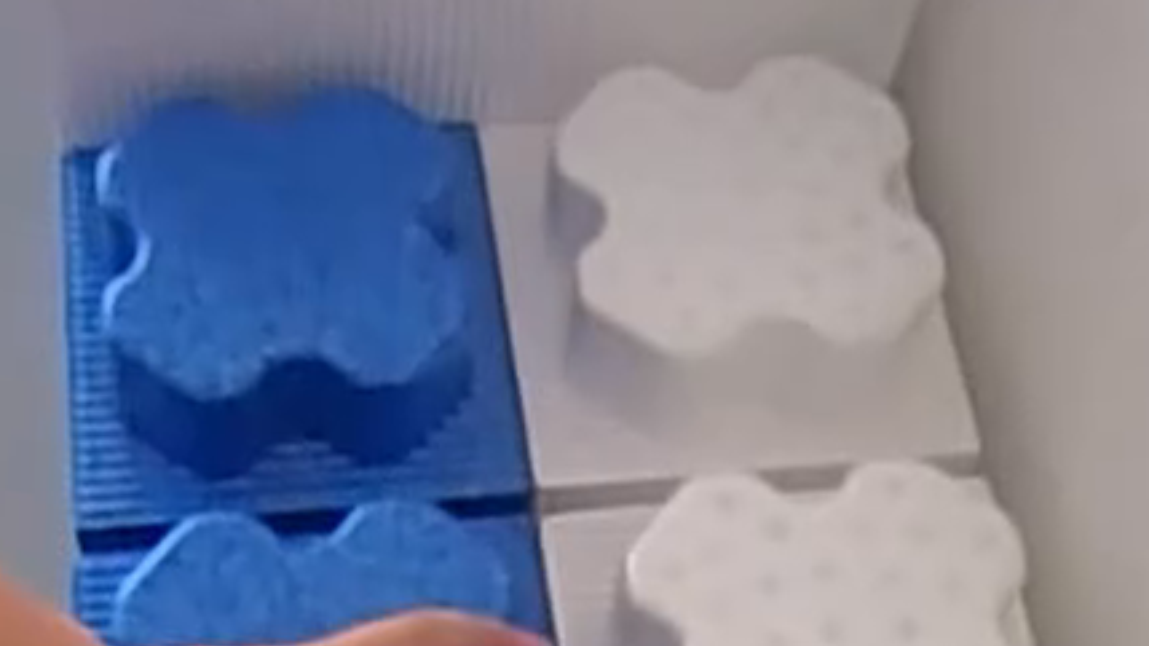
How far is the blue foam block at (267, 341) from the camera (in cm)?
71.3
